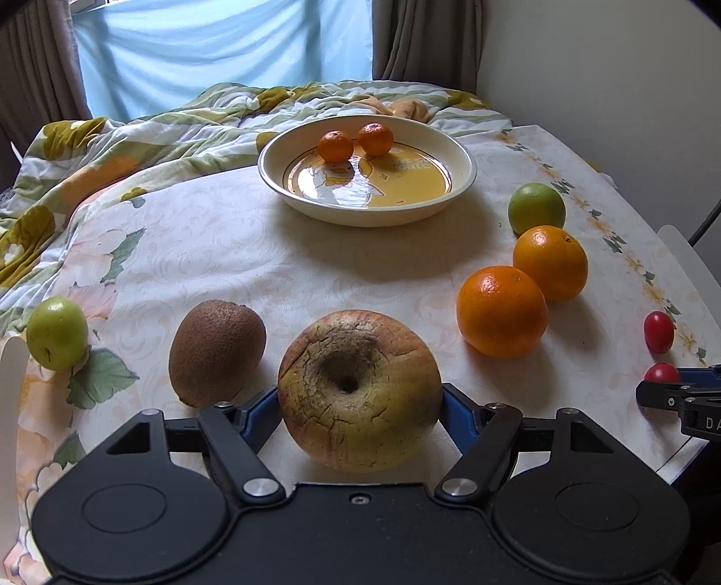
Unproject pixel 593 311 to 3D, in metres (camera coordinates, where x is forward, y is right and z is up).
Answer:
(0.217, 0.182, 0.002)

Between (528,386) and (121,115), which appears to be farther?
(121,115)

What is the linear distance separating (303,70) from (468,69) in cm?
71.5

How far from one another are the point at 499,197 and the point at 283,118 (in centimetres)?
80.3

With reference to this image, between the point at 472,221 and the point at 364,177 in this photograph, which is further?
the point at 364,177

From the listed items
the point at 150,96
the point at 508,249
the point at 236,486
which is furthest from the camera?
the point at 150,96

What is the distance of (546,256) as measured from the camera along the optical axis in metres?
0.195

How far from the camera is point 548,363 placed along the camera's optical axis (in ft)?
0.628

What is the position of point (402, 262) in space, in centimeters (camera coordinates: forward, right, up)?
(24.0, 3.0, 3.8)

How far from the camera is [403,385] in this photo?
0.119 meters

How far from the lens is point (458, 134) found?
77.8 cm

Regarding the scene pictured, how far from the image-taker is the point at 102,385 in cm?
17.6

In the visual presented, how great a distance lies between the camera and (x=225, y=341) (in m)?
0.159

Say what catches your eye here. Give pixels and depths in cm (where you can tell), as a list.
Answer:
- green apple [536,207]: 23.6 cm
- rumpled quilt [135,149]: 64.2 cm
- small green fruit [57,333]
- kiwi [216,351]: 15.7 cm
- cream bowl [361,216]: 23.2 cm
- big wrinkled apple [359,405]: 11.6 cm

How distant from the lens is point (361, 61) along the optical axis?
122.0 centimetres

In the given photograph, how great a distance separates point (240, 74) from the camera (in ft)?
3.630

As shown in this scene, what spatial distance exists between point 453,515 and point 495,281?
0.482 ft

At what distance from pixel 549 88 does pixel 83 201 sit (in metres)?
1.397
